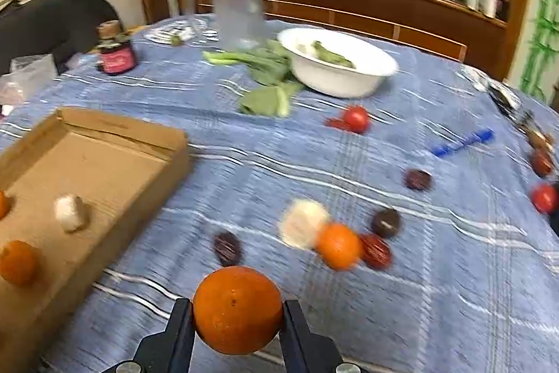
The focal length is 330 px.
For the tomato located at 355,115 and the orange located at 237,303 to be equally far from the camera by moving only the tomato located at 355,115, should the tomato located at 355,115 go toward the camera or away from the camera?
toward the camera
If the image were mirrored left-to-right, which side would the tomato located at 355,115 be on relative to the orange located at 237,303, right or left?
left
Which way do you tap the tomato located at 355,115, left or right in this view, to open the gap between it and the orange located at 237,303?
right
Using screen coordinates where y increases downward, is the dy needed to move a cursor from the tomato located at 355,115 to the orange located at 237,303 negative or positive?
positive
